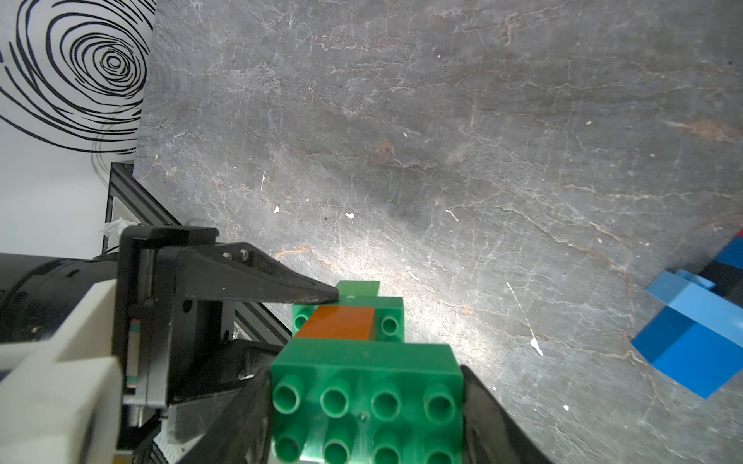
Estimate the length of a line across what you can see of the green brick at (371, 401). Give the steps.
Real span ~ 6.0 cm
Opposite edges: (273, 400), (462, 402)
Apparent span = sqrt((462 - 273)**2 + (402 - 400)**2) = 189 px
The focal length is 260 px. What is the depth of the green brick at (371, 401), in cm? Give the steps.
Depth = focal length * real span / apparent span = 260 * 6.0 / 189 = 8.3 cm
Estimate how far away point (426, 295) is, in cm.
28.0
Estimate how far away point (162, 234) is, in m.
0.128
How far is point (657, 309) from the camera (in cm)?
20.0
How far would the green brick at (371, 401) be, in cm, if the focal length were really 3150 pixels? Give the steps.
Depth = focal length * real span / apparent span = 3150 * 6.0 / 189 = 100.0 cm
